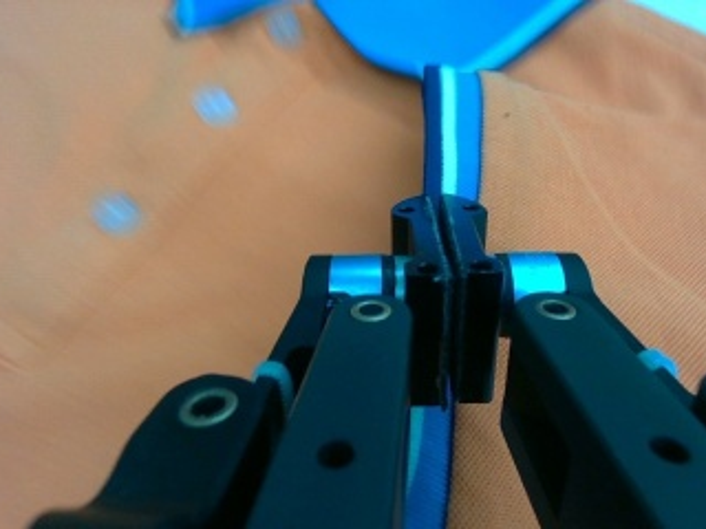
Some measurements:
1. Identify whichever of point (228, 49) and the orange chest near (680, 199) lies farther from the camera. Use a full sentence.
Comparing the orange chest near (680, 199) and point (228, 49), the more distant object is point (228, 49).
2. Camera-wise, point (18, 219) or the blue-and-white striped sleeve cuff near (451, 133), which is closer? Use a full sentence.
Out of point (18, 219) and the blue-and-white striped sleeve cuff near (451, 133), closest to the camera is the blue-and-white striped sleeve cuff near (451, 133).
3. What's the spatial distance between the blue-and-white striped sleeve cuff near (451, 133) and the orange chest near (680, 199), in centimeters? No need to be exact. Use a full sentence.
The segment joining the blue-and-white striped sleeve cuff near (451, 133) and the orange chest near (680, 199) has a length of 8 cm.
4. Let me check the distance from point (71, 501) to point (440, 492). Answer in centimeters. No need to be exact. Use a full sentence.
The 3D distance between point (71, 501) and point (440, 492) comes to 9 cm.
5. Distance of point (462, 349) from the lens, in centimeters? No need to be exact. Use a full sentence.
In this image, the depth of point (462, 349) is roughly 9 cm.
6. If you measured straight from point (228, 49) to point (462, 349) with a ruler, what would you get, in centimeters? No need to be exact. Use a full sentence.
Between point (228, 49) and point (462, 349), the distance is 15 cm.
